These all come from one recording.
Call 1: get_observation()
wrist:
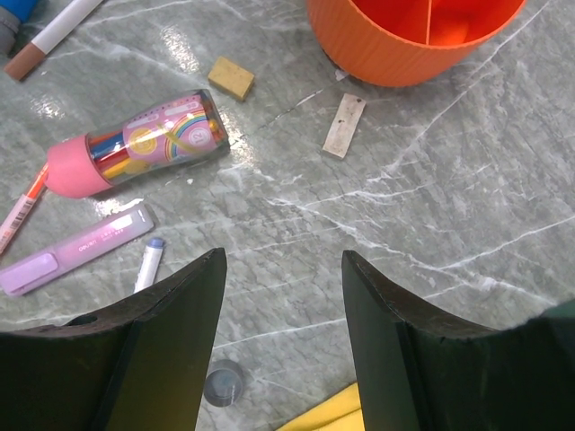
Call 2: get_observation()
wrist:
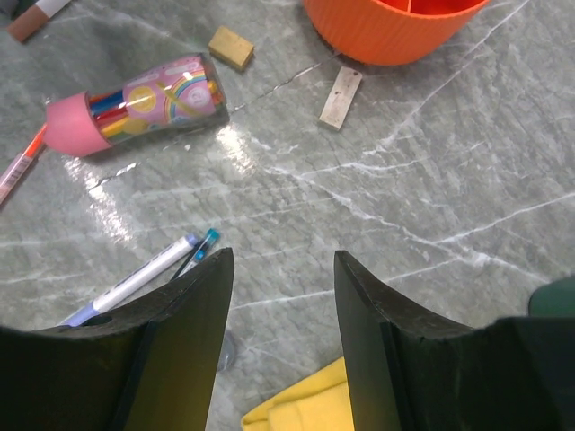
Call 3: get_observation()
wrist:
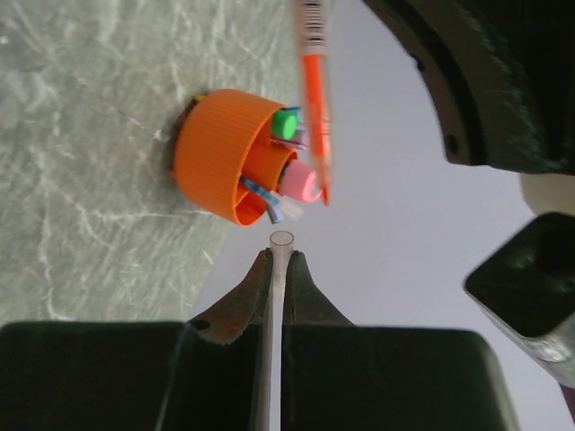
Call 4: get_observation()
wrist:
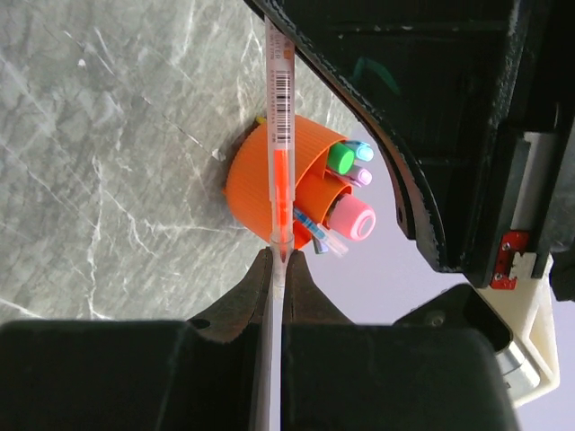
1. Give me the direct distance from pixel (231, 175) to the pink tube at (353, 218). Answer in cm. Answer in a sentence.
The straight-line distance between pixel (231, 175) and the pink tube at (353, 218) is 13.5 cm.
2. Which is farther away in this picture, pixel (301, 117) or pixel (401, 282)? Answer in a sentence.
Between pixel (301, 117) and pixel (401, 282), the greater distance from the camera belongs to pixel (401, 282).
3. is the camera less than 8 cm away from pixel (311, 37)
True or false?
False.
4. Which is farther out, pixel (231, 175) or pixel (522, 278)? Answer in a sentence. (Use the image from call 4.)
Given pixel (231, 175) and pixel (522, 278), the farther one from the lens is pixel (231, 175).
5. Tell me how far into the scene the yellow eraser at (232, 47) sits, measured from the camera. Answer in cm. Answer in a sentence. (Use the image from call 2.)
The estimated depth of the yellow eraser at (232, 47) from the camera is 29.2 cm.
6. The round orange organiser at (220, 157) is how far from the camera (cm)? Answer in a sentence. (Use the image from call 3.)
The distance from the camera to the round orange organiser at (220, 157) is 35.0 cm.
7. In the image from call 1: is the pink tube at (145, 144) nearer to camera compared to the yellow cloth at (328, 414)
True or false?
True.
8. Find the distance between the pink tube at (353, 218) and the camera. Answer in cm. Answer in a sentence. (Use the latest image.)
From the lens, the pink tube at (353, 218) is about 36.8 cm away.
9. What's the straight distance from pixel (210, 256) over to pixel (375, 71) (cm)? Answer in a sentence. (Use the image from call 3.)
The 3D distance between pixel (210, 256) and pixel (375, 71) comes to 45.4 cm.
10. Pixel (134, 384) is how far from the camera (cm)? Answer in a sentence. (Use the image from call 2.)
The distance between the camera and pixel (134, 384) comes out to 6.1 cm.
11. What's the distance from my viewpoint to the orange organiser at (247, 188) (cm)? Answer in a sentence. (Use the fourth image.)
The depth of the orange organiser at (247, 188) is 36.2 cm.
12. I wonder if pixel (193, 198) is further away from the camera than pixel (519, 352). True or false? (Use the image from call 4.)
True.
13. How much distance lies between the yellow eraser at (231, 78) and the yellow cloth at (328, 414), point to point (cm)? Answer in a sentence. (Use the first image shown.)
The segment joining the yellow eraser at (231, 78) and the yellow cloth at (328, 414) has a length of 28.6 cm.
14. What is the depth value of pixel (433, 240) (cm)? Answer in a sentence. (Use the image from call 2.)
Pixel (433, 240) appears at a camera distance of 32.3 cm.
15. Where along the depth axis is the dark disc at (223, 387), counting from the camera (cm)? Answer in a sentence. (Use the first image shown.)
The photo places the dark disc at (223, 387) at a depth of 28.8 cm.
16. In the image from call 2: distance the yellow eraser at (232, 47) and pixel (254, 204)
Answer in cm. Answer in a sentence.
Between the yellow eraser at (232, 47) and pixel (254, 204), the distance is 13.2 cm.
